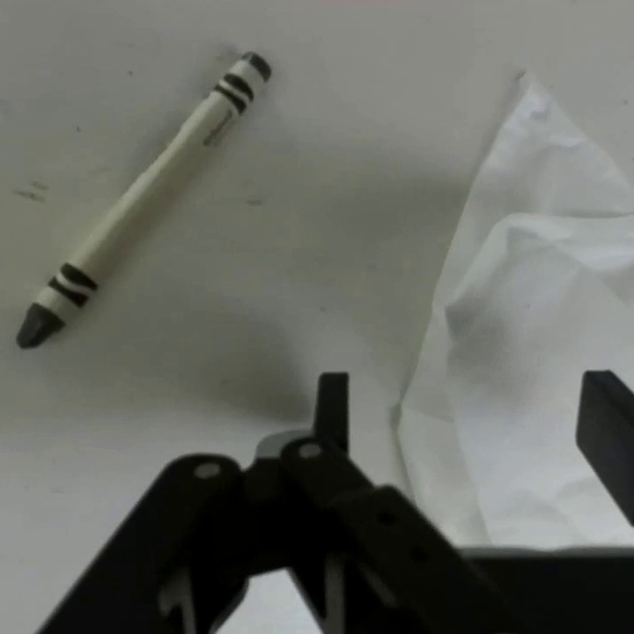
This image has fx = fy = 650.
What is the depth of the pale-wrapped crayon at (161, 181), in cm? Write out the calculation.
Physical size ≈ 9.1 cm
Edges: (21, 348), (264, 59)
Apparent size = √((264 - 21)² + (348 - 59)²) = 378 px
Depth = focal length × physical size / apparent size = 650 × 9.1 / 378 = 15.6 cm
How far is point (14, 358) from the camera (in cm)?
14.3
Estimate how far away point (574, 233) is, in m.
0.22
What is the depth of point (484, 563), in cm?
9.4
